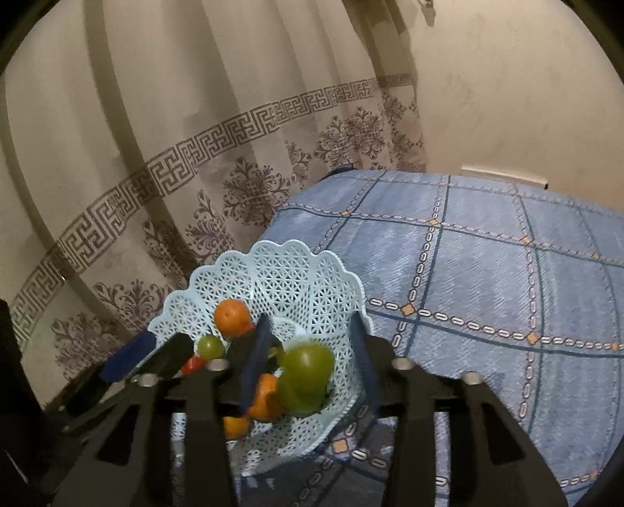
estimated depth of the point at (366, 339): 0.09 m
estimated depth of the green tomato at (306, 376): 0.13 m
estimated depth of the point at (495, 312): 0.16 m
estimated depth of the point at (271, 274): 0.25 m
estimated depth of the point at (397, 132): 0.82 m
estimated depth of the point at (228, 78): 0.27 m
